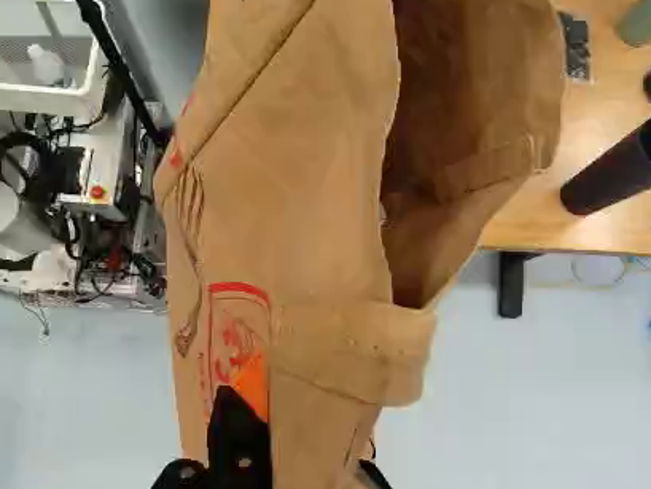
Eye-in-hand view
> What distance is there between the spot at (66, 123) and the spot at (280, 156) (centimetres)?
98.5 cm
> From this vantage point, how far off is the spot at (486, 322) (centimetres)?
137.6 cm
> Which is farther from the spot the photo was taken from, the spot at (280, 156) or the spot at (112, 391)?
the spot at (112, 391)
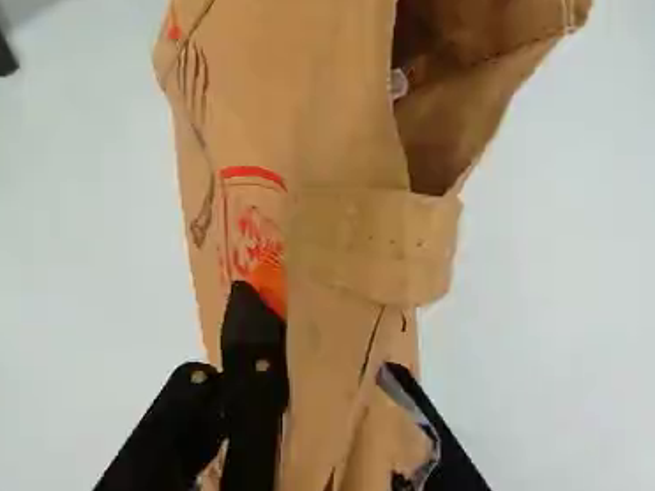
> What distance is there between the spot at (62, 378) and the spot at (557, 103) (centimetres)?
157.5 cm
> From this vantage point, how far off is the spot at (557, 481) (centimetres)?
132.4 cm
